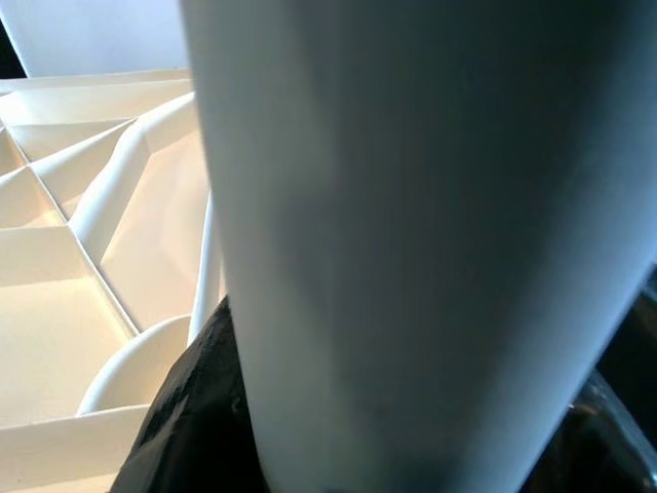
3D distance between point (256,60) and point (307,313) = 3 cm.
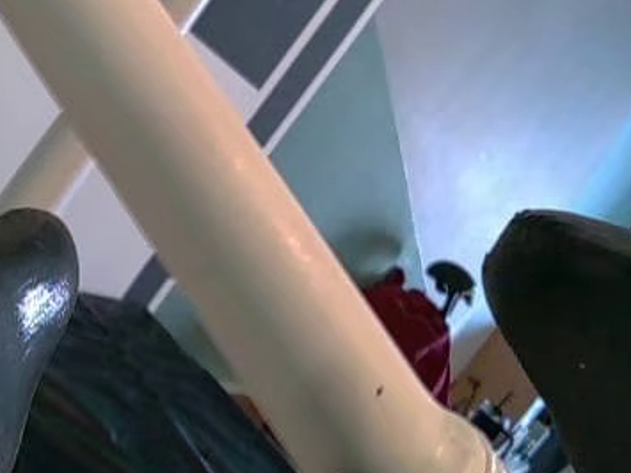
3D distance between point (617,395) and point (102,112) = 7 cm.
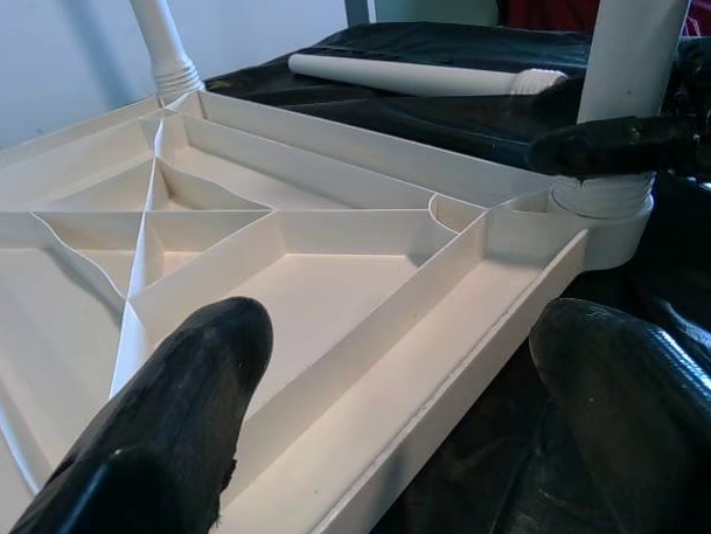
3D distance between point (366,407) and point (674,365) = 12 cm.
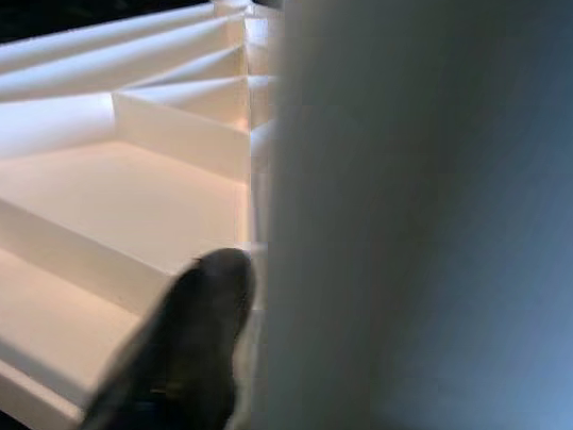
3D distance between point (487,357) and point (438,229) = 2 cm.
